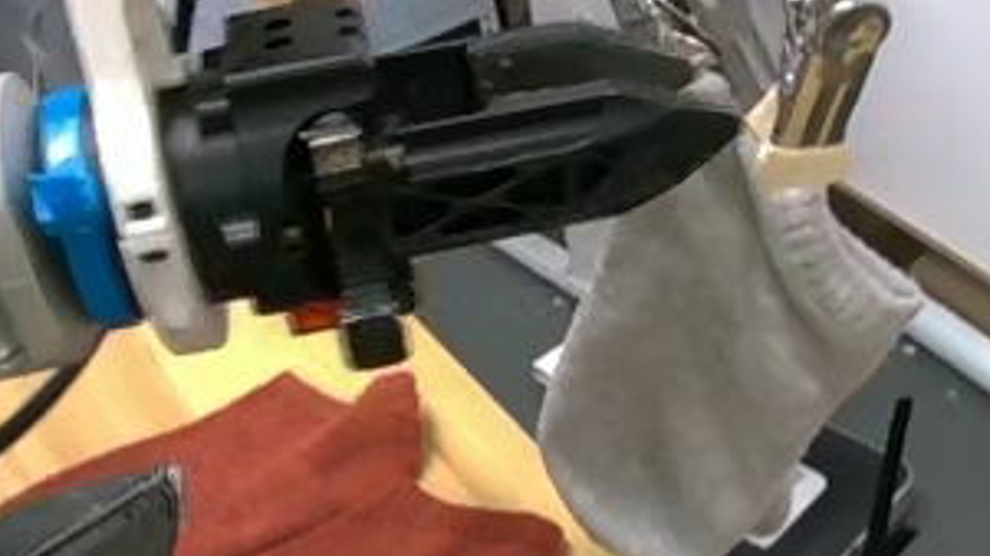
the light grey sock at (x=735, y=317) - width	2.9 inches
